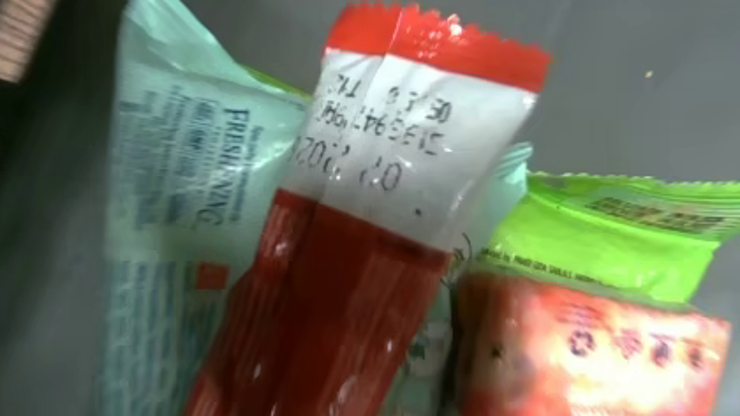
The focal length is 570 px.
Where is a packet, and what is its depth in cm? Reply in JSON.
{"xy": [402, 143], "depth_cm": 8.4}
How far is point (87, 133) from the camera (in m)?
0.13
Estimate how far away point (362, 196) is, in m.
0.09
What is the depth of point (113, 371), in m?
0.10
